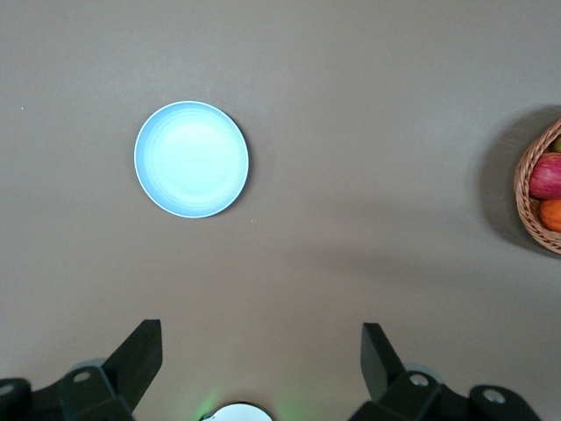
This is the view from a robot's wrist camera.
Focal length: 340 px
[request] Please estimate how far the blue plate located at <191, 158> lies from point <287, 290>.
[reply] approximately 0.303 m
[request] Depth reading at point <399, 122>?
[reply] approximately 0.583 m
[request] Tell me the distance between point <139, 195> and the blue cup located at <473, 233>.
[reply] I can't tell, because I don't see any blue cup.
